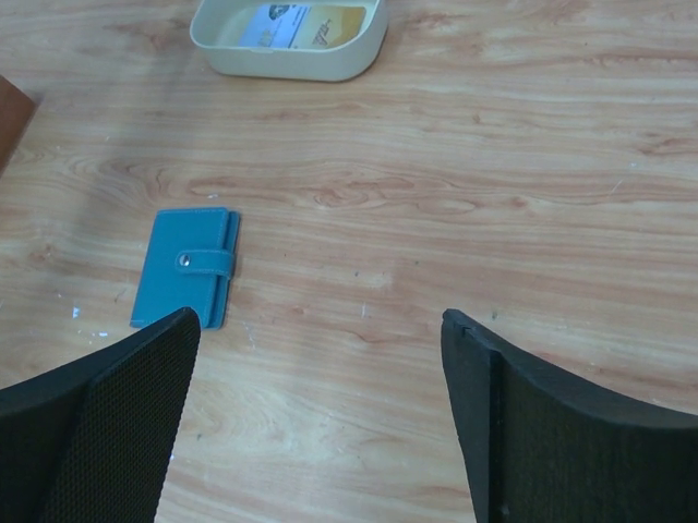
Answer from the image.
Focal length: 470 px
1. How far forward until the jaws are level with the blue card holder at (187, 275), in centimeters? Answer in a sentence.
The forward distance from the fingertips along the gripper's pointing direction to the blue card holder at (187, 275) is 15.3 cm.
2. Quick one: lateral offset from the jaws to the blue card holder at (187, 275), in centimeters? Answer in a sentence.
Taken left-right from the claw, the blue card holder at (187, 275) is located 11.6 cm left.
